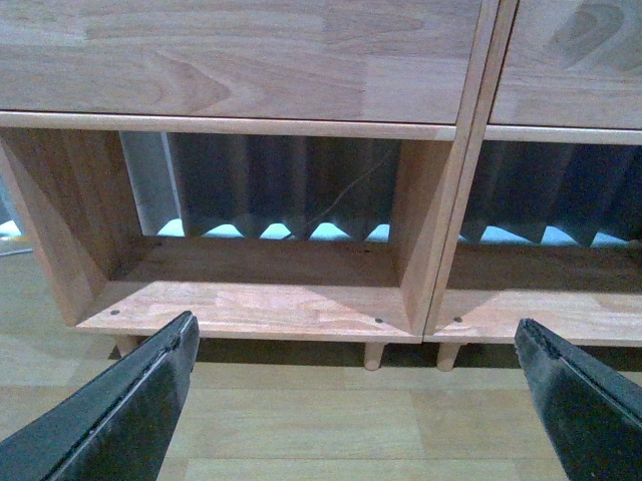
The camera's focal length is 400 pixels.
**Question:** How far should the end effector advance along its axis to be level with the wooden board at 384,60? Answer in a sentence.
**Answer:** Along the gripper's pointing direction, the wooden board at 384,60 lies ahead of the fingertips by 39.5 cm.

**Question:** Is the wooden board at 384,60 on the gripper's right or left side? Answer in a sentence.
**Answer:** The lateral correction needed for the wooden board at 384,60 is to the right.

